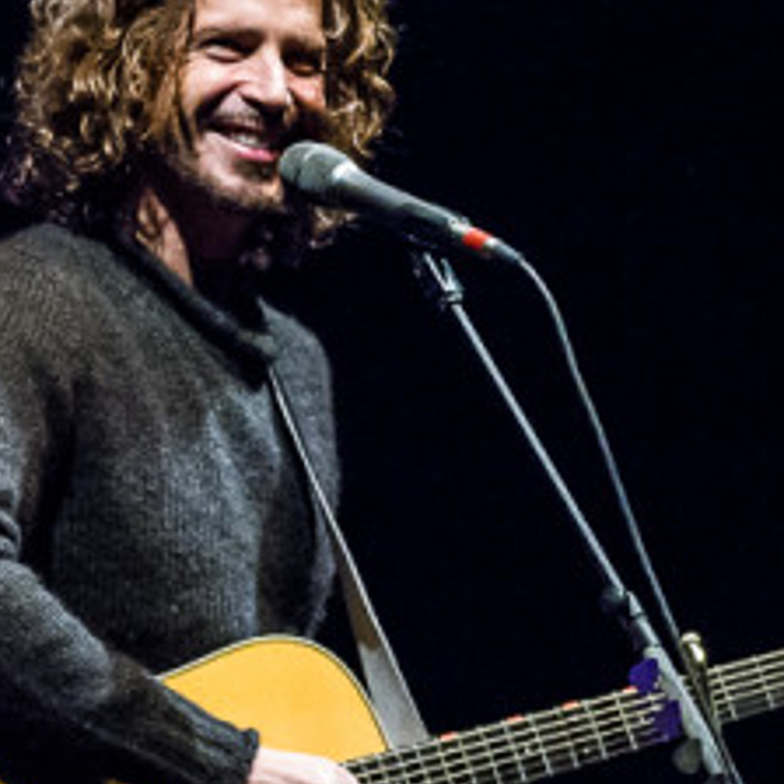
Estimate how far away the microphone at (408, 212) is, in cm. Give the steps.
Edges: (284, 149), (516, 264)
Physical span across the view ≈ 22.0 cm
Span in pixels = √((516 - 284)² + (264 - 149)²) = 259 px
Focal length ≈ 4380 px
Depth = focal length × physical span / span in pixels = 4380 × 22.0 / 259 = 372.0 cm
